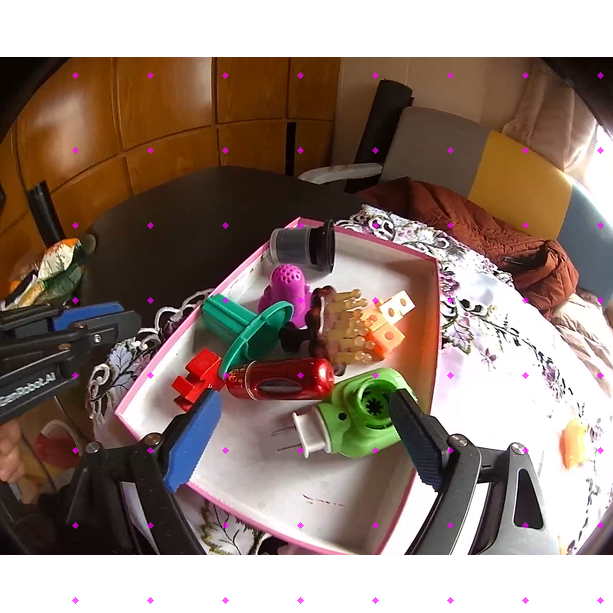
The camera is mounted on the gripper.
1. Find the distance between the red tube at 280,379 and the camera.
Approx. 13.3 centimeters.
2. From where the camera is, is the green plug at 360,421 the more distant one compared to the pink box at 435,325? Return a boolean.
False
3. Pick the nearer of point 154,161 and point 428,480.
Point 428,480.
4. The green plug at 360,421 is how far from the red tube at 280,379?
Approx. 5.1 centimeters.
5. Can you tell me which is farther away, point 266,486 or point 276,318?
Point 276,318.
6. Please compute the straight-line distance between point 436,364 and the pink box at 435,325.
Approx. 4.5 centimeters.
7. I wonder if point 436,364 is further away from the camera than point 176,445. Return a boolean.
True
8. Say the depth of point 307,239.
Approx. 22.3 centimeters.
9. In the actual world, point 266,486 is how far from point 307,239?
Approx. 21.4 centimeters.
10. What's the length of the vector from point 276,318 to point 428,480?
Approx. 14.0 centimeters.
